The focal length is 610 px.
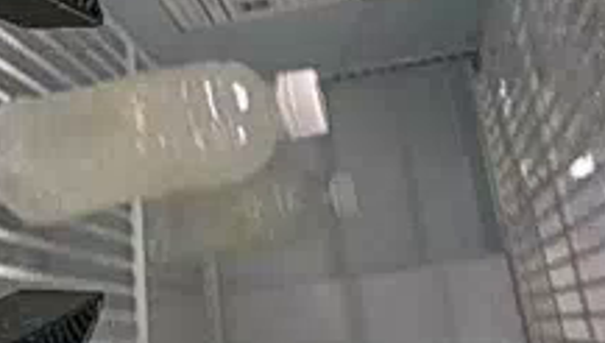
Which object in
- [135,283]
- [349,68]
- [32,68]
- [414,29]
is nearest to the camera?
[32,68]

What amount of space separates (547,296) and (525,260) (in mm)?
56

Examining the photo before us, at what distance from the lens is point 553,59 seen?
34.0 centimetres

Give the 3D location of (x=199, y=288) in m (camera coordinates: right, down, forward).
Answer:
(-0.093, 0.106, 0.553)

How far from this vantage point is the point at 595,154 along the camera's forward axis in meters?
0.300

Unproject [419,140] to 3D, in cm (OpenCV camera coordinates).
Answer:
(11.5, -3.0, 59.5)

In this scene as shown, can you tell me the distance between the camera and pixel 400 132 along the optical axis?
60.0 centimetres

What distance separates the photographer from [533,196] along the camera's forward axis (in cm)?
43.9

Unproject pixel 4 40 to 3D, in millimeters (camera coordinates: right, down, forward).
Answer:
(-149, -66, 301)

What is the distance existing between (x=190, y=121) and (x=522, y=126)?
270mm

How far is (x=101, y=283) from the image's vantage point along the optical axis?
0.363 m

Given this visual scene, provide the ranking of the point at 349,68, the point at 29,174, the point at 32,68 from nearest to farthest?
the point at 29,174
the point at 32,68
the point at 349,68

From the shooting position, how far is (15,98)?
0.987ft

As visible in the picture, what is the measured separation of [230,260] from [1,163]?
1.097 ft

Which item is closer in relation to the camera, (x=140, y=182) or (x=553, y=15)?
(x=140, y=182)

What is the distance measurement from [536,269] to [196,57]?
326 millimetres

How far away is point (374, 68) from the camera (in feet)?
1.912

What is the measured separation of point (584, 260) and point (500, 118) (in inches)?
7.51

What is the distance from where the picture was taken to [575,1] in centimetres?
29.2

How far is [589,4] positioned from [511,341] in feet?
1.115

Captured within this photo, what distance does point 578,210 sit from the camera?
0.339 meters

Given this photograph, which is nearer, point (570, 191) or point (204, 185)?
point (204, 185)

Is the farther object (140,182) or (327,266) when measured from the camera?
(327,266)
